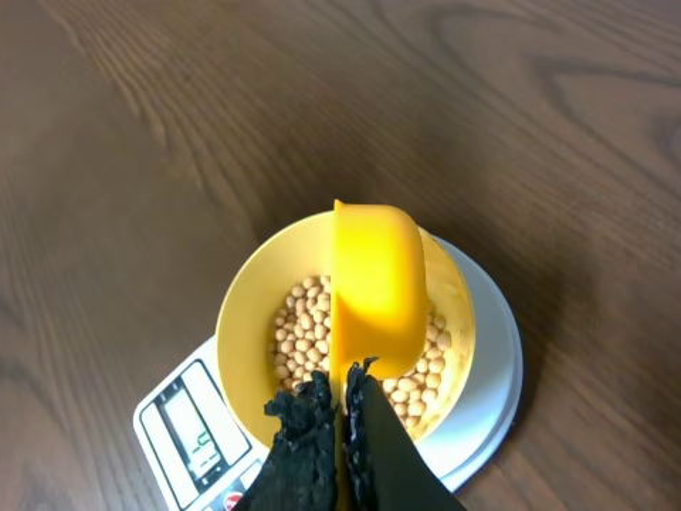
i need the depth for the surface at 213,314
Reply in plain English.
About 12.7 inches.
Find which of the surface at 429,66 and the surface at 426,426 lies farther from the camera. Reply in plain English.
The surface at 429,66 is deeper.
Would you say the surface at 558,471 lies more than 5.4 inches from where the camera is?
yes
